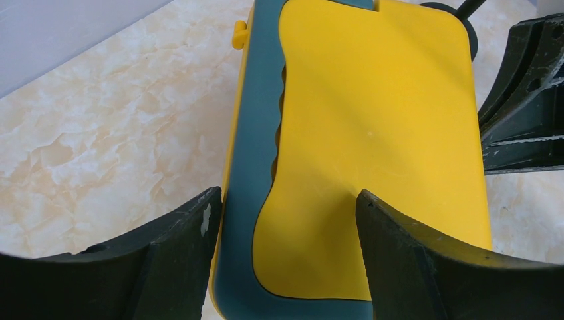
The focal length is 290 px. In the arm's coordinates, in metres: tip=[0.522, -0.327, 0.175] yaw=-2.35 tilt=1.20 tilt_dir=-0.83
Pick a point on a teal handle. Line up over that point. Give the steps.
Teal handle: at (256, 133)
Going straight down, the gripper lands at: (286, 197)
Error right in the image ~ -0.017 m
Error up in the image ~ 0.031 m
Image right, in the arm's axes = (cos(yaw), sin(yaw)) = (cos(-2.35), sin(-2.35)) = (-0.703, -0.711)
Image up, in the arm's axes = (-sin(yaw), cos(yaw)) = (0.711, -0.703)
Move = error right * image right + error up * image up = -0.017 * (-0.703, -0.711) + 0.031 * (0.711, -0.703) = (0.034, -0.010) m
Target = tip + move = (0.522, -0.327) + (0.034, -0.010) = (0.556, -0.337) m
Length of the move = sqrt(0.034**2 + (-0.010)**2) = 0.035 m
Already lined up (within 0.02 m)? 0.035 >= 0.02, so no
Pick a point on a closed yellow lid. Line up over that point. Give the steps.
Closed yellow lid: at (372, 133)
Going straight down, the gripper lands at: (286, 197)
Error right in the image ~ 0.048 m
Error up in the image ~ 0.036 m
Image right, in the arm's axes = (cos(yaw), sin(yaw)) = (cos(-2.35), sin(-2.35)) = (-0.703, -0.711)
Image up, in the arm's axes = (-sin(yaw), cos(yaw)) = (0.711, -0.703)
Move = error right * image right + error up * image up = 0.048 * (-0.703, -0.711) + 0.036 * (0.711, -0.703) = (-0.008, -0.059) m
Target = tip + move = (0.522, -0.327) + (-0.008, -0.059) = (0.514, -0.386) m
Length of the move = sqrt((-0.008)**2 + (-0.059)**2) = 0.060 m
Already lined up (within 0.02 m)? 0.060 >= 0.02, so no
